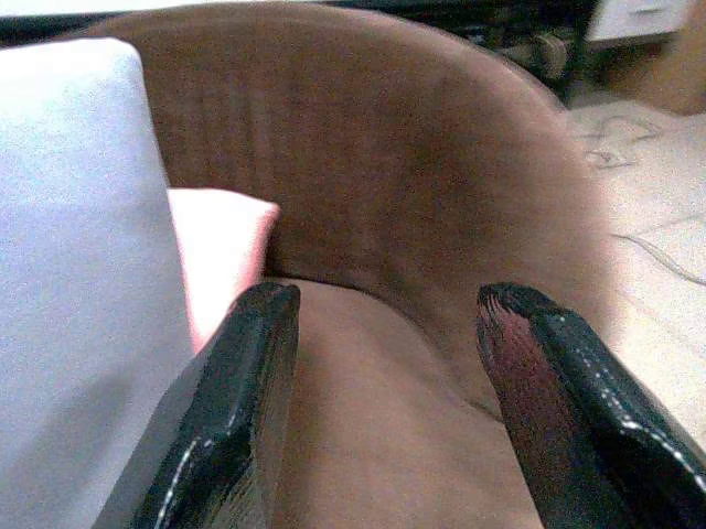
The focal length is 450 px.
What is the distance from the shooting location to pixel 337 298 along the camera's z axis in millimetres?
621

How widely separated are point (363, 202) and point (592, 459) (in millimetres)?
512

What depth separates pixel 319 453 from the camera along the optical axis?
1.389ft

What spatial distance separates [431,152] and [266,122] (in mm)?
216

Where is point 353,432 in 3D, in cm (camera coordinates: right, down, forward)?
(0.1, 17.2, 44.4)

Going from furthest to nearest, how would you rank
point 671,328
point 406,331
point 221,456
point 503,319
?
point 671,328
point 406,331
point 503,319
point 221,456

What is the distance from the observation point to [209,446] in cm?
5.7

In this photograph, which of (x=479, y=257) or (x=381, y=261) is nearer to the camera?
(x=479, y=257)

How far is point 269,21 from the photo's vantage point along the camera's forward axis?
22.27 inches

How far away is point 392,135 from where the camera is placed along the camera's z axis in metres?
0.524

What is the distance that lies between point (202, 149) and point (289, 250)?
0.567ft

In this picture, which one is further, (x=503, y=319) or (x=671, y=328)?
(x=671, y=328)

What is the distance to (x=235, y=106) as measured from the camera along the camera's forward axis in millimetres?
565

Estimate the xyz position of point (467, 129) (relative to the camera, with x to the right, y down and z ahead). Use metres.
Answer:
(0.120, -0.136, 0.469)

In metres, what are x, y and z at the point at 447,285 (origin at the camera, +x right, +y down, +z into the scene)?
(0.104, 0.029, 0.491)

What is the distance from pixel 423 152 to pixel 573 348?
456 millimetres

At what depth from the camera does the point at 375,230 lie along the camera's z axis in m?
0.568

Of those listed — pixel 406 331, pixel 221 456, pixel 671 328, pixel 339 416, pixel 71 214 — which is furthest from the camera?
pixel 671 328

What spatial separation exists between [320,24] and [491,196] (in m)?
0.314

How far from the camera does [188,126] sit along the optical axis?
0.568 m

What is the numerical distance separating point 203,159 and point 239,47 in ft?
0.479

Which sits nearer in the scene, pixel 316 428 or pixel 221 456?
pixel 221 456

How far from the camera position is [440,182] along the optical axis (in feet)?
1.598
